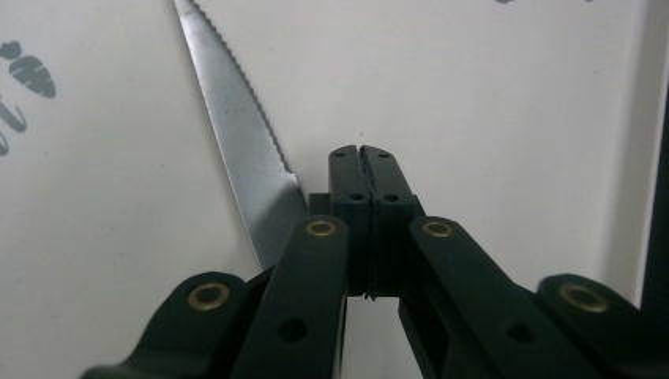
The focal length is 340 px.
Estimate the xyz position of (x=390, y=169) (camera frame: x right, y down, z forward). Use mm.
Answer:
(15, -5, 93)

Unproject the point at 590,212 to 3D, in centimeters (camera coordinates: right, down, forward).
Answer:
(10.9, 1.0, 14.5)

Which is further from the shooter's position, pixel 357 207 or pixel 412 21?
pixel 412 21

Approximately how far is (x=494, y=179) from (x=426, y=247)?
0.272ft

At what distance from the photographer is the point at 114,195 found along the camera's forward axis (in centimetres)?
10.0

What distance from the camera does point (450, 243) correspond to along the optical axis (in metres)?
0.07

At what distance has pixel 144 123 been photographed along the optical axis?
106 mm

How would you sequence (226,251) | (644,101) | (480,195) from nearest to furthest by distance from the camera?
(226,251), (480,195), (644,101)

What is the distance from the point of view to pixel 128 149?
103 mm

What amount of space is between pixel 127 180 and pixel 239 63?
0.173 ft

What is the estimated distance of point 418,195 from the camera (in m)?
0.13

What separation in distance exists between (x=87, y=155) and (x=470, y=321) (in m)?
0.11

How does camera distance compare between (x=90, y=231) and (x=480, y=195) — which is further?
(x=480, y=195)

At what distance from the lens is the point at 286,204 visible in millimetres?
101

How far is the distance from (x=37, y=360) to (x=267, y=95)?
98 millimetres

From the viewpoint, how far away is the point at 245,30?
0.12m

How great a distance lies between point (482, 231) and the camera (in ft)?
0.43

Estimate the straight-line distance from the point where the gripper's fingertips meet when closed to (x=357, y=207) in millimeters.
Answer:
29

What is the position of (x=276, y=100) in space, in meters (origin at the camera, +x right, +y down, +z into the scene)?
(-0.020, -0.031, 0.119)

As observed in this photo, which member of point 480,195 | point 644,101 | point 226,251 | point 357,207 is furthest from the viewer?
point 644,101

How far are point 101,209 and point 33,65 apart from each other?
4.8 centimetres

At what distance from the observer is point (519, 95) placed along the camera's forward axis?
0.490 feet

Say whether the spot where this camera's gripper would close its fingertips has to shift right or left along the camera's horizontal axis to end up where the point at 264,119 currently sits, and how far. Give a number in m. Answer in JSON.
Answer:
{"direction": "left", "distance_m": 0.029}

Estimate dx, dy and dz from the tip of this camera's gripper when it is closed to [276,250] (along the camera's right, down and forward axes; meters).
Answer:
(-0.021, 0.022, -0.009)

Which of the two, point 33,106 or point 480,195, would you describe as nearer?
point 33,106

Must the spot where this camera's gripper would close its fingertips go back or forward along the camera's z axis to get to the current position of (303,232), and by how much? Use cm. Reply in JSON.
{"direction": "back", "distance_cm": 3.4}

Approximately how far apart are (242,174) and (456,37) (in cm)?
10.9
